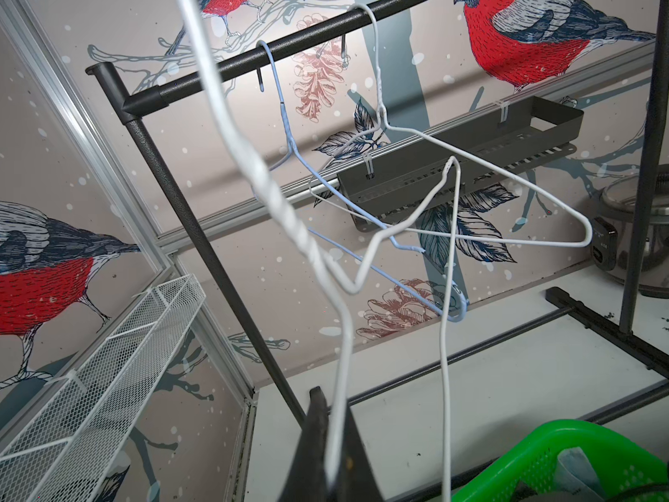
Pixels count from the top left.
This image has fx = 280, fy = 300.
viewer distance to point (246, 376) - 76.0 cm.
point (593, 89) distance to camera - 60.7 cm.
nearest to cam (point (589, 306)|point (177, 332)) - Point (177, 332).
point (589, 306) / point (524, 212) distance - 23.0 cm.
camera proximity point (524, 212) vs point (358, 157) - Point (358, 157).
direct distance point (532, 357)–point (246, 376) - 66.4 cm.
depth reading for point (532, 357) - 56.4 cm.
